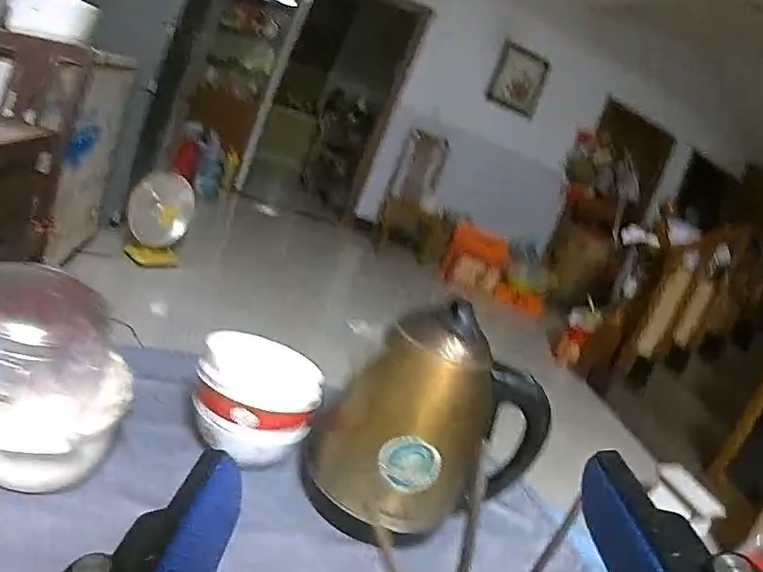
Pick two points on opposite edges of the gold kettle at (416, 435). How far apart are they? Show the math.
Real size ≈ 22.0 cm
Endpoints: (325, 514), (500, 364)
Apparent size = √((500 - 325)² + (514 - 364)²) = 230 px
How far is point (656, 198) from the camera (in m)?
5.165
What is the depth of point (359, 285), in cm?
334.3
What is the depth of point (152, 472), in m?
0.454
